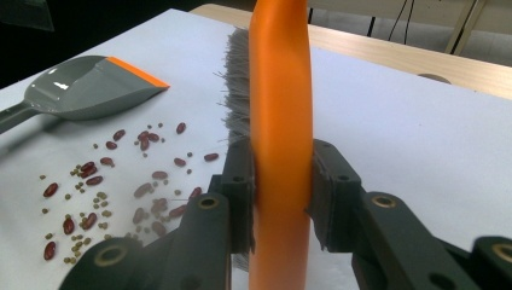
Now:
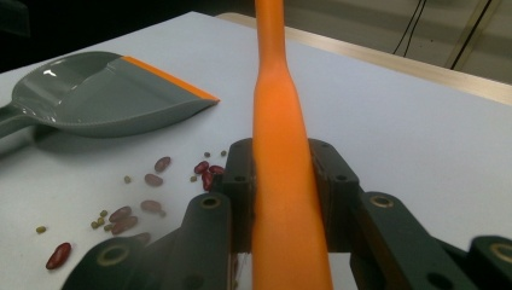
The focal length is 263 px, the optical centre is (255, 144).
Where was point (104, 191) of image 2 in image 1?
[80, 154]
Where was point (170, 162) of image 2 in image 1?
[124, 133]
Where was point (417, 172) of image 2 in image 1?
hidden
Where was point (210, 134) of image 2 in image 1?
[155, 112]
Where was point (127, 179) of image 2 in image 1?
[95, 145]
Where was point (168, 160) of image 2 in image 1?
[123, 131]
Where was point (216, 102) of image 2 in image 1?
[167, 87]
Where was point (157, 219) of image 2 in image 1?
[109, 168]
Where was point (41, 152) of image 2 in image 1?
[46, 133]
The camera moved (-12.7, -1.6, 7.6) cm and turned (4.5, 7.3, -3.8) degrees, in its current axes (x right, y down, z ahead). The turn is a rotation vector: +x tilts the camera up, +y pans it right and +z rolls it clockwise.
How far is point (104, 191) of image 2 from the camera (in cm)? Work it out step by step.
Match in image 1: (80, 154)
Lens distortion: small
Corrected for the turn = (80, 154) rotated by (-4.5, -7.3, 3.8) degrees = (25, 163)
Shift in x = 25 - 104 = -79 px
Pixels from centre = 25 - 255 = -230 px
Depth = (focal length * move right - pixels from centre * move ahead) / shift = (263 * (-12.7) - (-230) * 7.6) / (-79) = (-3340.1 - (-1748)) / (-79) = -1592.1 / (-79) = 20.2 cm
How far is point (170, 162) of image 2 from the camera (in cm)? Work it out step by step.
Match in image 1: (124, 133)
Lens distortion: small
Corrected for the turn = (124, 133) rotated by (-4.5, -7.3, 3.8) degrees = (80, 143)
Shift in x = 80 - 170 = -90 px
Pixels from centre = 80 - 255 = -175 px
Depth = (focal length * move right - pixels from centre * move ahead) / shift = (263 * (-12.7) - (-175) * 7.6) / (-90) = (-3340.1 - (-1330)) / (-90) = -2010.1 / (-90) = 22.3 cm
